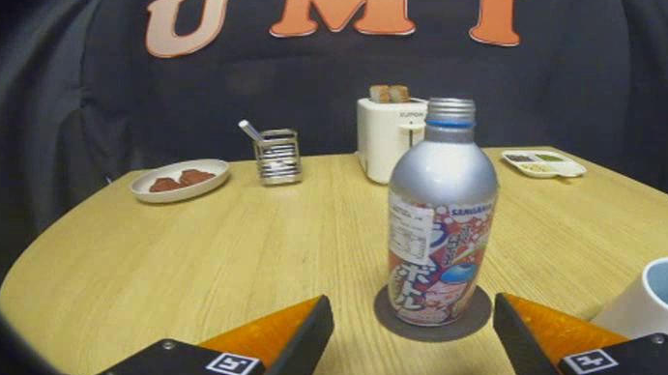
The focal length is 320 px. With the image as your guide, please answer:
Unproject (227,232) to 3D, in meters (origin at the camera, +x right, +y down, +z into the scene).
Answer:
(-0.130, 0.060, 0.364)

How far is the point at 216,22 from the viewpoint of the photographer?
62.2 centimetres

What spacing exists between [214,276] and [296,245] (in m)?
0.10

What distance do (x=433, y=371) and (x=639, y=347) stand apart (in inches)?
5.28

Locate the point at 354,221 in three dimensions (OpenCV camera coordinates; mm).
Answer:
(23, 46, 367)

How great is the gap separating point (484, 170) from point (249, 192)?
0.40 metres

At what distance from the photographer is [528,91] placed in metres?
0.64

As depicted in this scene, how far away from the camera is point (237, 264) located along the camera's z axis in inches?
11.71

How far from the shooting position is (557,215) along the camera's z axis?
12.64 inches

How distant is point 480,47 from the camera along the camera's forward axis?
0.61m

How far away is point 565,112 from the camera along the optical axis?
2.125 ft

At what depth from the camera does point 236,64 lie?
0.67 metres

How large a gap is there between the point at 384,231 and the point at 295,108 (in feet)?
1.56

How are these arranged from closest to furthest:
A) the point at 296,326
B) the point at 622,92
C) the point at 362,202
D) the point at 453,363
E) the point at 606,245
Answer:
the point at 296,326 < the point at 453,363 < the point at 606,245 < the point at 362,202 < the point at 622,92

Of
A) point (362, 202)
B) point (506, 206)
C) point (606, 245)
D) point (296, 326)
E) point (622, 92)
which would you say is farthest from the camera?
point (622, 92)

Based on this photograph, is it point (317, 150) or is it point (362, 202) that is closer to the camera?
point (362, 202)

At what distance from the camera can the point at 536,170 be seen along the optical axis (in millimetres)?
452

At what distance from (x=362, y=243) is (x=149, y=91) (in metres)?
0.75

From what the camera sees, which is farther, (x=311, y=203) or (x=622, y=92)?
(x=622, y=92)

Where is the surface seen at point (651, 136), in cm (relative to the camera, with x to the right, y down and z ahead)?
(86.5, -17.7, 53.5)

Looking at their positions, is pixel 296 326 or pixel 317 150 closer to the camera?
pixel 296 326

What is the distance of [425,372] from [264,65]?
0.71 metres

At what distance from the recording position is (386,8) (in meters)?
0.59
